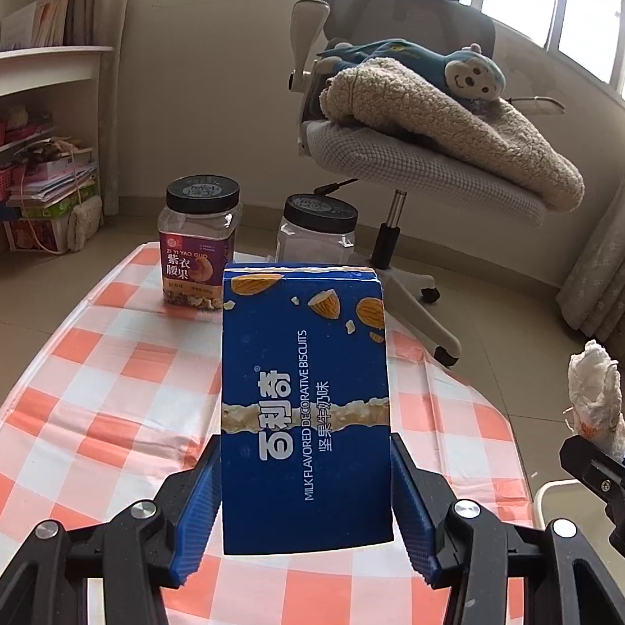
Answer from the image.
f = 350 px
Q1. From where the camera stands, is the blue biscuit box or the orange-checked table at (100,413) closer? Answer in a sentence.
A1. The blue biscuit box sits closer.

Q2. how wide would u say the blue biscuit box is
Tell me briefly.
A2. 2.1 inches, roughly.

